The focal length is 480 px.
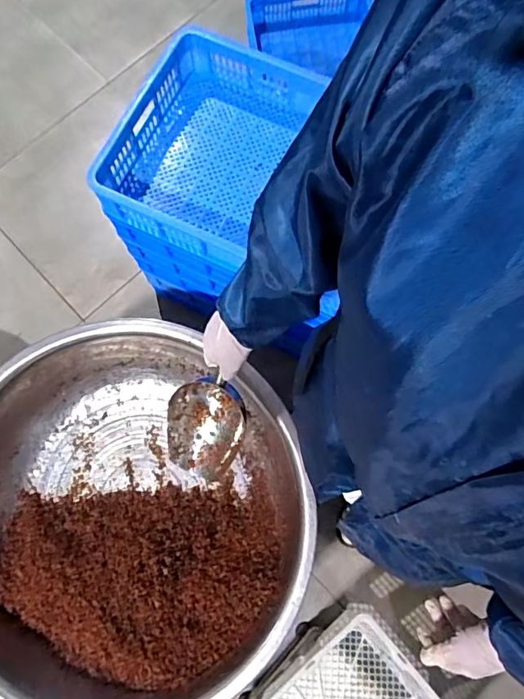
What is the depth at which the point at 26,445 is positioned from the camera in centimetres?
104.2

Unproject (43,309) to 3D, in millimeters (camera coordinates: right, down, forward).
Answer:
(-632, -115, 1367)

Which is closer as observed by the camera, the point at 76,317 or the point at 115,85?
the point at 76,317

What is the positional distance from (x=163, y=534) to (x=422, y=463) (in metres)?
0.829

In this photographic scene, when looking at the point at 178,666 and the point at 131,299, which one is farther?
the point at 131,299

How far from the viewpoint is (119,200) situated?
884mm

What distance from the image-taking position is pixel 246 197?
97.2cm

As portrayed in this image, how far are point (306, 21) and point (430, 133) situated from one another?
5.426 feet

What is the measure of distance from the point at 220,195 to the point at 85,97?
34.43 inches

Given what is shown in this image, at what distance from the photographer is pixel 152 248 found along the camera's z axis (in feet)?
3.393

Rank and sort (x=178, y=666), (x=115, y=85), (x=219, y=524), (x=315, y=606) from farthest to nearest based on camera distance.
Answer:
1. (x=115, y=85)
2. (x=315, y=606)
3. (x=219, y=524)
4. (x=178, y=666)

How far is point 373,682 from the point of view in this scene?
3.630 ft

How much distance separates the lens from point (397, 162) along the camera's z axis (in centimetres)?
21.2

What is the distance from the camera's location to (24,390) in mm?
994

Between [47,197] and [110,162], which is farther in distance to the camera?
[47,197]

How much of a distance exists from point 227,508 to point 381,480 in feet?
2.525

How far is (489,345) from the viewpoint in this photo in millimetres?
208

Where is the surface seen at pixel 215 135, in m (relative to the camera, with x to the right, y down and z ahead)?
(-0.098, -0.443, 0.999)

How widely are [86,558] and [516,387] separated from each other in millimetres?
950

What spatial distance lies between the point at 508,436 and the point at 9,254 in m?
1.497

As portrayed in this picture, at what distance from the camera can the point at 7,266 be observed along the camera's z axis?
4.556 ft

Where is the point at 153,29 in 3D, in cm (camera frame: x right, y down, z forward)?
(-36.3, -106.5, 159.6)

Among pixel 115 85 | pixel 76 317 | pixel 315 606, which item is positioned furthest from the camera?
pixel 115 85
